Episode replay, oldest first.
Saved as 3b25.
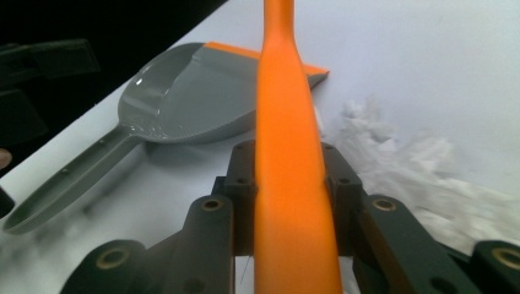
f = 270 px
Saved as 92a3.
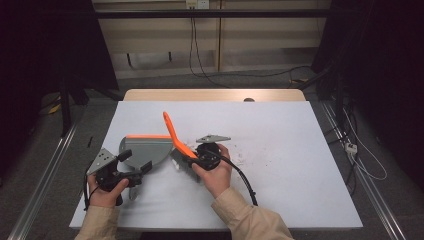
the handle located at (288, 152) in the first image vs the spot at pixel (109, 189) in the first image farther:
the spot at pixel (109, 189) in the first image
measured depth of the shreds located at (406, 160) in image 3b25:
0.159 m
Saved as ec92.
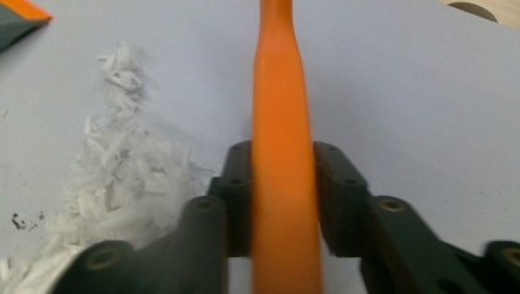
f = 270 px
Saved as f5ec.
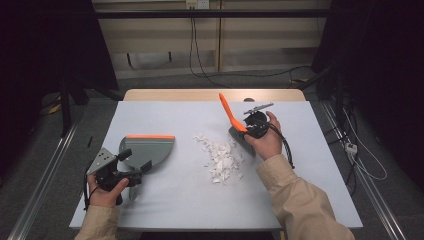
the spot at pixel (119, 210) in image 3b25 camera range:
0.212 m
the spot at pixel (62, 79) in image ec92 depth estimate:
0.197 m
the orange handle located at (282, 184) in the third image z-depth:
0.082 m
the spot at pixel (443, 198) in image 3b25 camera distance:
0.140 m
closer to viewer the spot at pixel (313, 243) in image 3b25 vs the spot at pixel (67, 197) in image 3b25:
the spot at pixel (313, 243) in image 3b25
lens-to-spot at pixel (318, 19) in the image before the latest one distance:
0.213 m
